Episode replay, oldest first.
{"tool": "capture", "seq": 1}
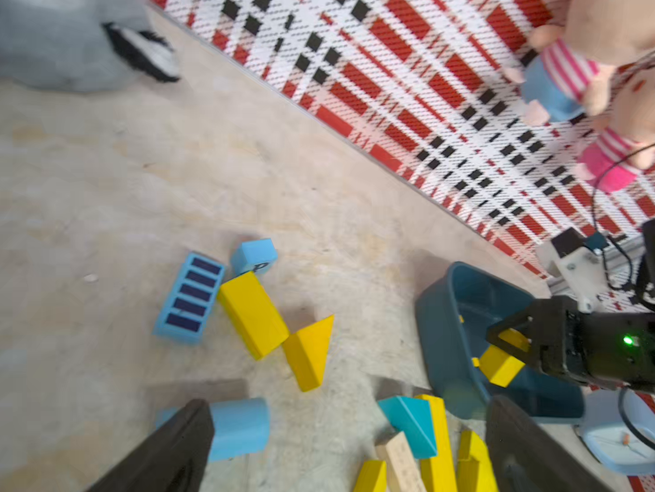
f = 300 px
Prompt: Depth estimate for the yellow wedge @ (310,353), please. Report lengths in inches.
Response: approximately 9.3 inches

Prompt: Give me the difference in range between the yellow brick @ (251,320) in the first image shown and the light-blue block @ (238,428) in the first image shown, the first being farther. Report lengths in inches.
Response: approximately 2.0 inches

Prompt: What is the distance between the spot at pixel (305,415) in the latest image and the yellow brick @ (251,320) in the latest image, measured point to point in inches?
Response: approximately 3.2 inches

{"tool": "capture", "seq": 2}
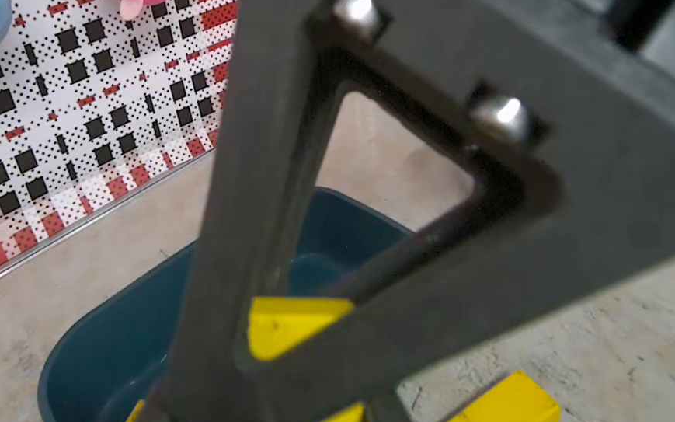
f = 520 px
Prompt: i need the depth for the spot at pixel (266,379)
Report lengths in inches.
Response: approximately 3.1 inches

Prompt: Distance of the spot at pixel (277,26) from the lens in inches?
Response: approximately 2.5 inches

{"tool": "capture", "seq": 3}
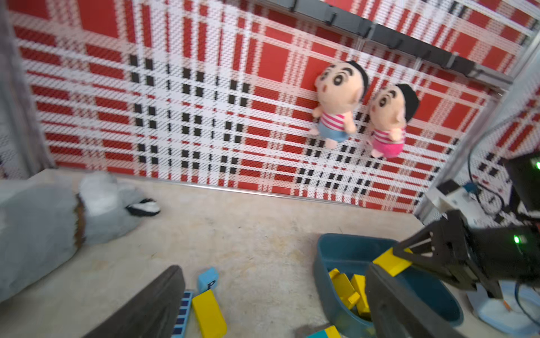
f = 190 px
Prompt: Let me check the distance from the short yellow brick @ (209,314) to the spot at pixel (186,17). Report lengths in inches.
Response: approximately 20.5 inches

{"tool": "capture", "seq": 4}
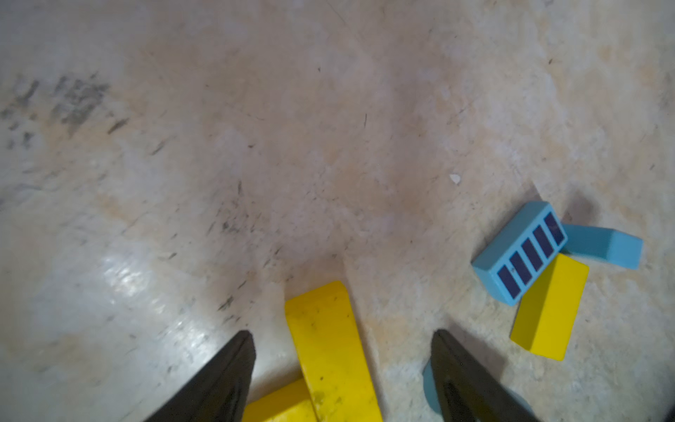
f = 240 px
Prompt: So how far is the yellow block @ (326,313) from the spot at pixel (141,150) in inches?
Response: approximately 4.1 inches

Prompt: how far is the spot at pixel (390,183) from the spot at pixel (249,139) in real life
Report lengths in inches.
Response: approximately 2.9 inches

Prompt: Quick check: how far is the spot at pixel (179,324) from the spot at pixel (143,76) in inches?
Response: approximately 4.0 inches

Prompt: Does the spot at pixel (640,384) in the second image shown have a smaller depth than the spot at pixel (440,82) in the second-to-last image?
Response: yes

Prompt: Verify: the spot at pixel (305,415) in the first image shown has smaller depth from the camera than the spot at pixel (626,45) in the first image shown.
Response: yes

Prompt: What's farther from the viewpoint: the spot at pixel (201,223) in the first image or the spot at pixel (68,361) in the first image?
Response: the spot at pixel (201,223) in the first image

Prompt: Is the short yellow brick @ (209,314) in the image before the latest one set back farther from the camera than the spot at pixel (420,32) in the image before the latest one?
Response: no

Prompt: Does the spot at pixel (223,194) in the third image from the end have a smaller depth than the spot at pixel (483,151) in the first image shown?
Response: yes

